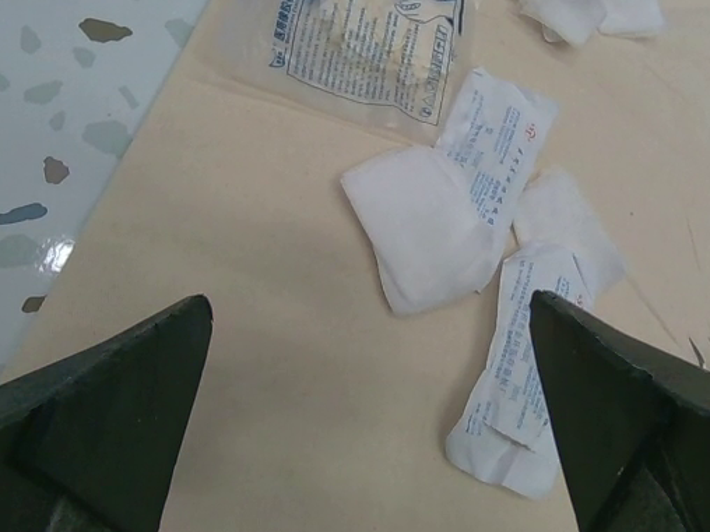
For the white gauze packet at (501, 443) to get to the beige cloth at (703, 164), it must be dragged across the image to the right.
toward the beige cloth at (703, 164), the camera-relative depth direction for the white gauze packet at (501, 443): farther
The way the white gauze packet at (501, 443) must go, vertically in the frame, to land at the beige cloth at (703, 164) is up.
